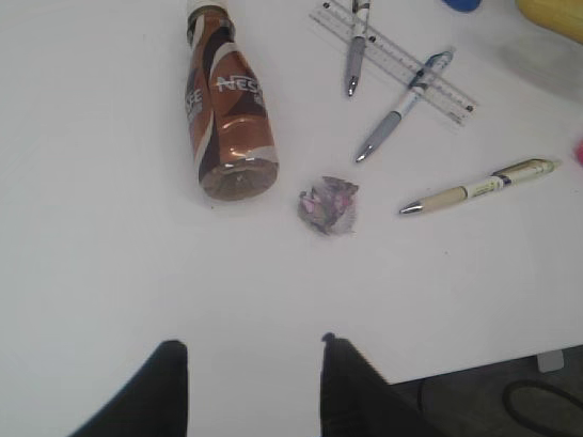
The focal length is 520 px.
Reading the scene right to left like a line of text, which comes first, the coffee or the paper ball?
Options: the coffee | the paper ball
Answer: the paper ball
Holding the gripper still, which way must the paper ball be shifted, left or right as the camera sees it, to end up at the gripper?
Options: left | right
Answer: left
